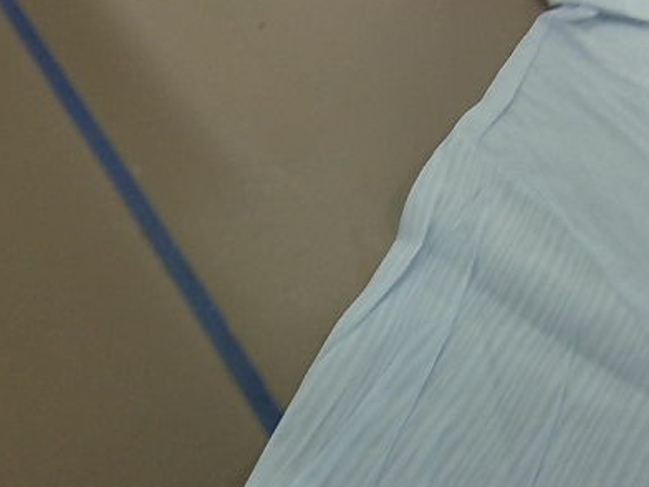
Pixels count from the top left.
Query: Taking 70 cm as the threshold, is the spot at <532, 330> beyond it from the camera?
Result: nope
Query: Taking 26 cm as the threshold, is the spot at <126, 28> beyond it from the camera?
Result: yep
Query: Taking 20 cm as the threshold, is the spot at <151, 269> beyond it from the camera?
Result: yep
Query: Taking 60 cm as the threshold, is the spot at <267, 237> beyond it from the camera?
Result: nope
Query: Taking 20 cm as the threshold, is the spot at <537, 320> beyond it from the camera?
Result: yep
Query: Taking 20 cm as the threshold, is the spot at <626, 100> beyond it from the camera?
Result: yep
